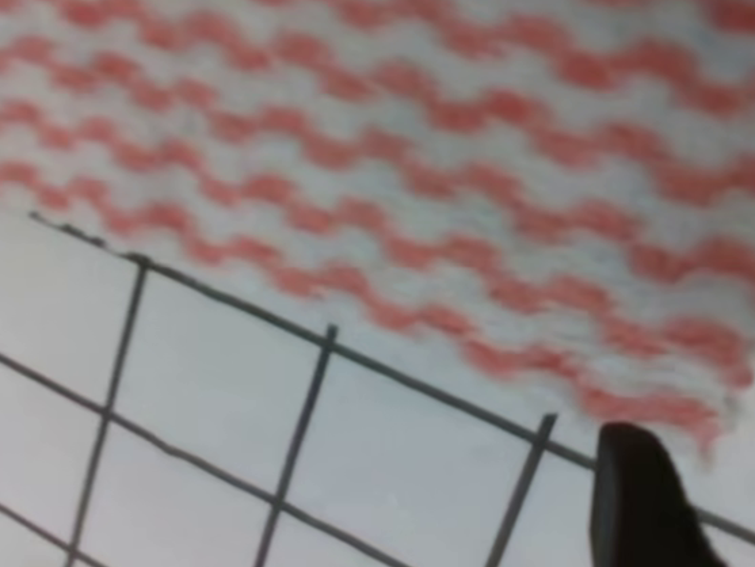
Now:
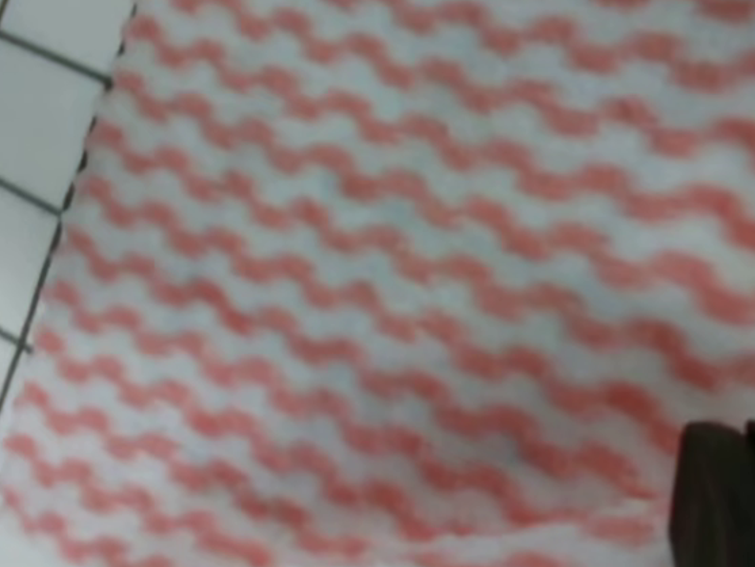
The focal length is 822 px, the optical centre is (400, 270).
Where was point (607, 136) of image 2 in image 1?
out of view
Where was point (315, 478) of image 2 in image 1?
[213, 45]
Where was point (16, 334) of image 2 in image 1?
out of view
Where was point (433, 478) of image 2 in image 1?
[350, 13]
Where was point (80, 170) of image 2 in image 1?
out of view
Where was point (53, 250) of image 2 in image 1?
out of view
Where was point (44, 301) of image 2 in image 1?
out of view
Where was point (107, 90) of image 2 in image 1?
out of view
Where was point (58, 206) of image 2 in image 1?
out of view
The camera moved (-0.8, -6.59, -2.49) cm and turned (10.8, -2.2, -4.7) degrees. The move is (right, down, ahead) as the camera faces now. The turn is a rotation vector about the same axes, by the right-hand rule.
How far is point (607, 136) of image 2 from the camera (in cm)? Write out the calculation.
Same point in image 1: out of view, so can't triangulate
Depth ≈ 17.7 cm
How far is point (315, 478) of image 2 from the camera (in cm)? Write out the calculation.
Same point in image 1: (213, 45)
Lens distortion: small
Without the rotation = (213, 45) rotated by (-10.8, 2.2, 4.7) degrees = (264, 194)
Parallax in y = 194 − 478 = -284 px
Pixels from centre = 194 − 270 = -76 px
Depth = (focal length × move down − pixels from centre × move ahead) / parallax = (822 × (-6.59) − (-76) × (-2.49)) / (-284) = (-5416.98 − 189.24) / (-284) = -5606.22 / (-284) = 19.7 cm
